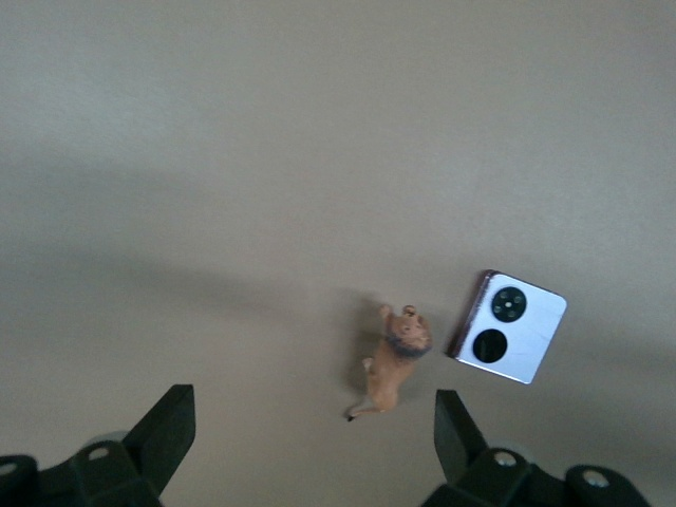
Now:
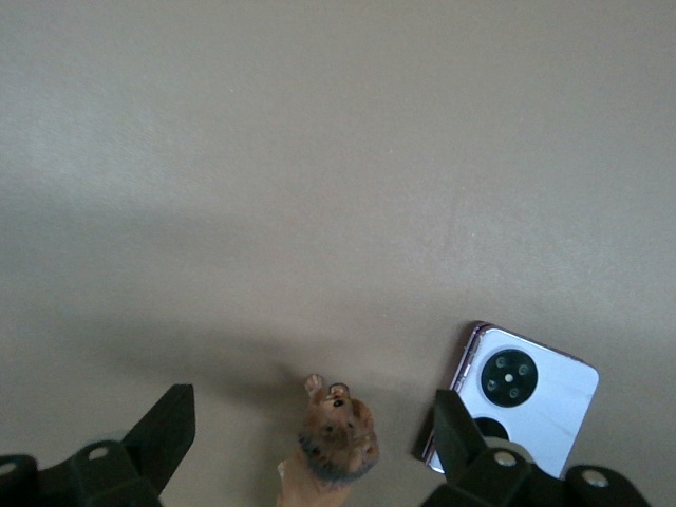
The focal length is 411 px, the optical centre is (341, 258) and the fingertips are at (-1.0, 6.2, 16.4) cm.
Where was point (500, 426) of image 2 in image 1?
[501, 334]
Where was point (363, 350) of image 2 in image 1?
[413, 290]
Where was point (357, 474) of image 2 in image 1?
[422, 352]
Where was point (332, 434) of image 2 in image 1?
[408, 331]
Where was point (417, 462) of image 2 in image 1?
[449, 358]
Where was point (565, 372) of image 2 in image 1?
[545, 301]
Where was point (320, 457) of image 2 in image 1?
[402, 343]
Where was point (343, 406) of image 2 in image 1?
[414, 316]
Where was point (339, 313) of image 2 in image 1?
[397, 267]
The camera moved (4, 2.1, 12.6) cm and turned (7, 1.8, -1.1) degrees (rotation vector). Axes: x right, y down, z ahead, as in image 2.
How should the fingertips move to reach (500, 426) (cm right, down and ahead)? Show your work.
In image 1: (501, 334)
Lens distortion: small
Without the rotation = (501, 334) rotated by (-7, -1.8, 1.1) degrees = (489, 389)
Parallax in y = 389 - 426 = -37 px
Pixels from centre = 389 - 258 = 131 px
Depth = (focal length × move down - pixels from centre × move ahead) / parallax = (411 × 2.1 - 131 × 12.6) / (-37) = (863.1 - 1650.6) / (-37) = -787.5 / (-37) = 21.3 cm
Right of the camera = (x - centre x) × depth / focal length = (500 - 341) × 21.3 / 411 = 8.2 cm
Down from the camera = (y - centre y) × depth / focal length = (426 - 258) × 21.3 / 411 = 8.7 cm
From the fingertips = (right, down, depth) - fingertips = (8.2, 8.7, 21.3) - (-1.0, 6.2, 16.4) = (9.2, 2.5, 4.9) cm
Between the fingers? no
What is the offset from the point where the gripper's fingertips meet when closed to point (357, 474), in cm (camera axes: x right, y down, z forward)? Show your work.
In image 1: (422, 352)
Lens distortion: small
Without the rotation = (422, 352) rotated by (-7, -1.8, 1.1) degrees = (409, 407)
Parallax in y = 407 - 474 = -67 px
Pixels from centre = 407 - 258 = 149 px
Depth = (focal length × move down - pixels from centre × move ahead) / parallax = (411 × 2.1 - 149 × 12.6) / (-67) = (863.1 - 1877.4) / (-67) = -1014.3 / (-67) = 15.1 cm
Right of the camera = (x - centre x) × depth / focal length = (357 - 341) × 15.1 / 411 = 0.6 cm
Down from the camera = (y - centre y) × depth / focal length = (474 - 258) × 15.1 / 411 = 7.9 cm
From the fingertips = (right, down, depth) - fingertips = (0.6, 7.9, 15.1) - (-1.0, 6.2, 16.4) = (1.6, 1.7, -1.3) cm
Between the fingers? maybe
